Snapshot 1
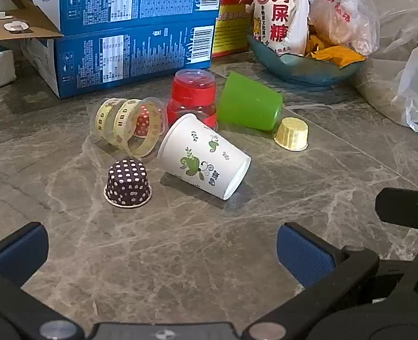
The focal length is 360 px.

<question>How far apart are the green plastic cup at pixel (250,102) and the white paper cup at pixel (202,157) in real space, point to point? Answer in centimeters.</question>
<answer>Around 15.3 centimeters.</answer>
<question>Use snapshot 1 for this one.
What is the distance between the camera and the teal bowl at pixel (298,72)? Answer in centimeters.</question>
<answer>Roughly 60.5 centimeters from the viewpoint.</answer>
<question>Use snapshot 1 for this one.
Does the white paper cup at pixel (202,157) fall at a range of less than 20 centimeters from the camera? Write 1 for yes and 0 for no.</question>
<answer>0</answer>
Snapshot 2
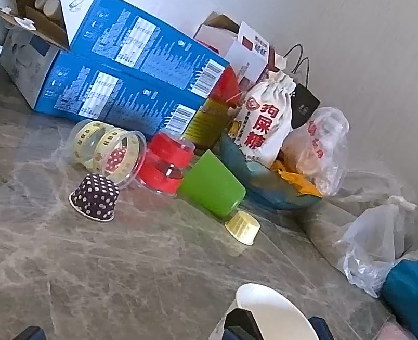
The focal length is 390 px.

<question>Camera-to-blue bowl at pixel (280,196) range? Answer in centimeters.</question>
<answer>About 72.3 centimeters from the camera.</answer>
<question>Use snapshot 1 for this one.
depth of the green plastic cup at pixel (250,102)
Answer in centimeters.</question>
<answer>The camera is 46.8 centimeters from the green plastic cup at pixel (250,102).</answer>
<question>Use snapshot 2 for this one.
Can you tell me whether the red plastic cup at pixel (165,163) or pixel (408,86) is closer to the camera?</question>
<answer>Pretty sure it's the red plastic cup at pixel (165,163).</answer>
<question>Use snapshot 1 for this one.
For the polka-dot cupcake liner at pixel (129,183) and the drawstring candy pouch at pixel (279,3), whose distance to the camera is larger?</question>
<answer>The drawstring candy pouch is deeper.</answer>
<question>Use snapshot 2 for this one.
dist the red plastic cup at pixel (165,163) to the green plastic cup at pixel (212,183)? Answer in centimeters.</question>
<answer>Roughly 7.5 centimeters.</answer>
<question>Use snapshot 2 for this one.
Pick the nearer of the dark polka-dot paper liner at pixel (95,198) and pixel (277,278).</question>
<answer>It looks like the dark polka-dot paper liner at pixel (95,198) is nearer.</answer>
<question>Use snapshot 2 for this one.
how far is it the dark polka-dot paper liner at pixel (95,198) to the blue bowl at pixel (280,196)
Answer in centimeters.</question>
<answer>Straight line: 43.6 centimeters.</answer>
